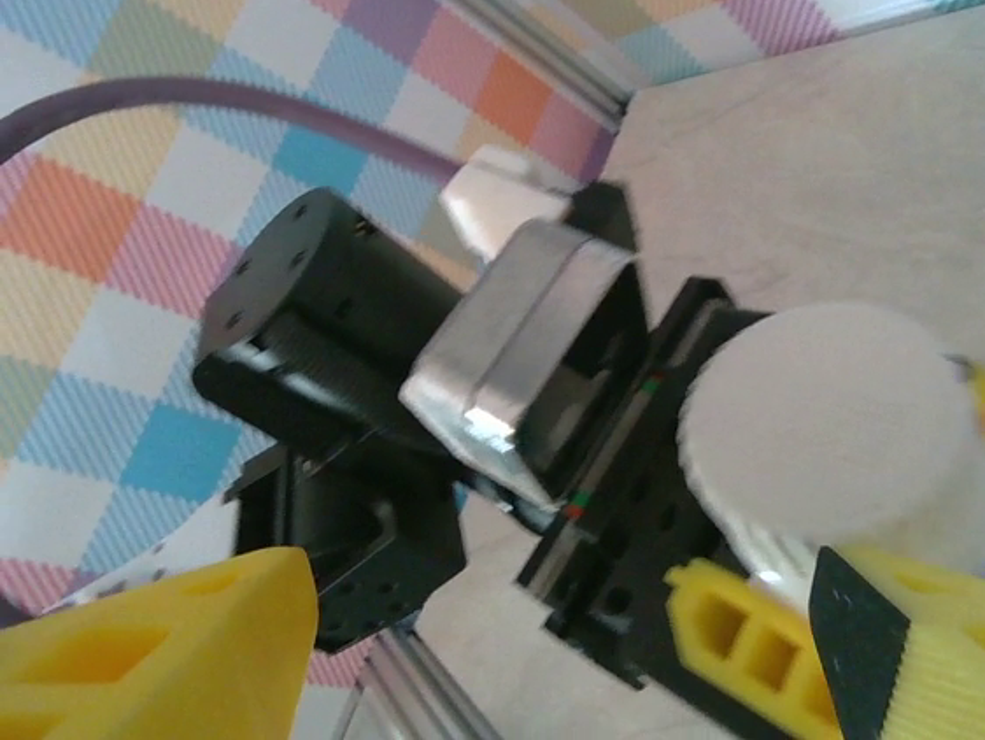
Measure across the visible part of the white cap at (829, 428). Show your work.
Actual size ≈ 3.5 cm
Opposite edges: (805, 307), (853, 541)
Size in pixels = √((853 − 805)² + (541 − 307)²) = 239 px
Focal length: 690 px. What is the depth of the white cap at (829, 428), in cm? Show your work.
Distance from the camera = focal length × actual size / size in pixels = 690 × 3.5 / 239 = 10.1 cm
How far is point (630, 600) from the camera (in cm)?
14.9
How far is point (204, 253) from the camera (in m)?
0.684
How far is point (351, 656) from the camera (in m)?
0.822
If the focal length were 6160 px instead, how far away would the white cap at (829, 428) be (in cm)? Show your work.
Distance from the camera = focal length × actual size / size in pixels = 6160 × 3.5 / 239 = 90.2 cm
